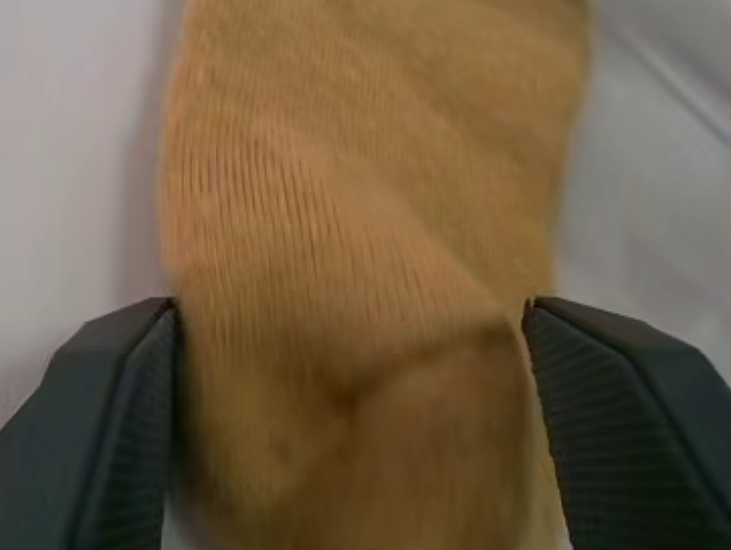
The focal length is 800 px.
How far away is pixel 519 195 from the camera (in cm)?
15.4

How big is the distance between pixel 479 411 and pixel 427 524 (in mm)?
16

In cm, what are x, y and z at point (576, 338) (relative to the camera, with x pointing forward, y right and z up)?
(9.1, 2.3, -0.7)

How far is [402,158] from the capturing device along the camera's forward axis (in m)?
0.134

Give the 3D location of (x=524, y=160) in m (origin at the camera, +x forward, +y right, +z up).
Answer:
(0.160, 0.031, 0.022)

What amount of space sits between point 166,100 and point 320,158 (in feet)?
0.077

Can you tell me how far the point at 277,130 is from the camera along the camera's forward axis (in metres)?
0.116

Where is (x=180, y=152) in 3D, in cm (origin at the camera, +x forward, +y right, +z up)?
(10.8, -2.6, 1.7)

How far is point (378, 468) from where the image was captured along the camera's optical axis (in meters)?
0.099

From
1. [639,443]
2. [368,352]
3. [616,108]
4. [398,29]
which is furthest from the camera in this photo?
[616,108]

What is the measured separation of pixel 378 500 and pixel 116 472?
3.6 centimetres

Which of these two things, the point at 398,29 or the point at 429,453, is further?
the point at 398,29

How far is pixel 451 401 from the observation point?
105mm

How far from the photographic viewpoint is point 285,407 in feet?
0.319

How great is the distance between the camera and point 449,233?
0.132 metres

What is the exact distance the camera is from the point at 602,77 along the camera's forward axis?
19.5cm

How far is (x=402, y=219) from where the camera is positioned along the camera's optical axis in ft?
0.380

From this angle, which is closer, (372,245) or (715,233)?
(372,245)

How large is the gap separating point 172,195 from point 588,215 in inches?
3.64

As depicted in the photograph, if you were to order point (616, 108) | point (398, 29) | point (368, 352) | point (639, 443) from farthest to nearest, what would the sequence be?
point (616, 108) → point (398, 29) → point (368, 352) → point (639, 443)

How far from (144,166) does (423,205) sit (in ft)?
0.154

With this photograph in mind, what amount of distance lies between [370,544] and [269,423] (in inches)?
0.73

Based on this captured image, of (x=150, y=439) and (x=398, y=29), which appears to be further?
(x=398, y=29)
